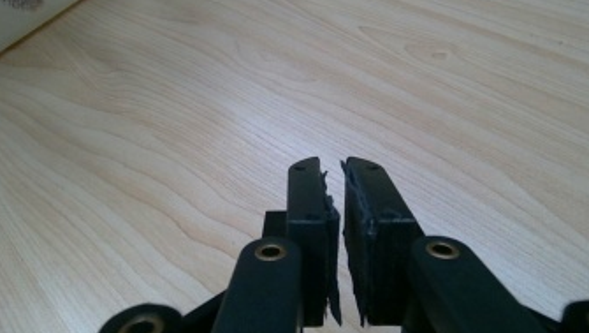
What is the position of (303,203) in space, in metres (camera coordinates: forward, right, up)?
(0.085, 0.002, -0.008)

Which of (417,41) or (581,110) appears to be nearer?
(581,110)

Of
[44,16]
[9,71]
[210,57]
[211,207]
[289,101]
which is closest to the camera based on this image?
[211,207]

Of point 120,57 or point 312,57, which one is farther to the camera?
point 120,57

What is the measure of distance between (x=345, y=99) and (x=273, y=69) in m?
0.06

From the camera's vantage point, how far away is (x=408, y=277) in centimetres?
7.2

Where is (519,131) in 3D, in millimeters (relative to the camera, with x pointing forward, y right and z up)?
(213, 127, 20)

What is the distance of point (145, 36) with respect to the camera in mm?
306

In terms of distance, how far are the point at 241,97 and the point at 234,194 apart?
2.89 inches

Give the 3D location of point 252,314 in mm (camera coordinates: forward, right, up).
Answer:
(57, -6, -22)

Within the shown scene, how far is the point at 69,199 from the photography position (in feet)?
0.74

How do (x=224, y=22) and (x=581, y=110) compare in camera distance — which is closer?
(x=581, y=110)

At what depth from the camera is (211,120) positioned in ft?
0.81

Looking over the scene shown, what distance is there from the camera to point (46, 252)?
0.21 meters

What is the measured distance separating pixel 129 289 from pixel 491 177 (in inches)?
7.67

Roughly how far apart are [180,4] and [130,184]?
6.99 inches

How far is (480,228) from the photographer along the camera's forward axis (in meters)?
0.19

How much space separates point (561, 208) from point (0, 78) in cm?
39.0

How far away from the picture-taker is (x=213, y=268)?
7.54 inches

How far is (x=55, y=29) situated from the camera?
328 millimetres

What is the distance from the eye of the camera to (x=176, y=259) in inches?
7.73

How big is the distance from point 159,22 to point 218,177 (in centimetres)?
17.0

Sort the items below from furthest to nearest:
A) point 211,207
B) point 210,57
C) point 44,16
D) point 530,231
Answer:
point 44,16, point 210,57, point 211,207, point 530,231
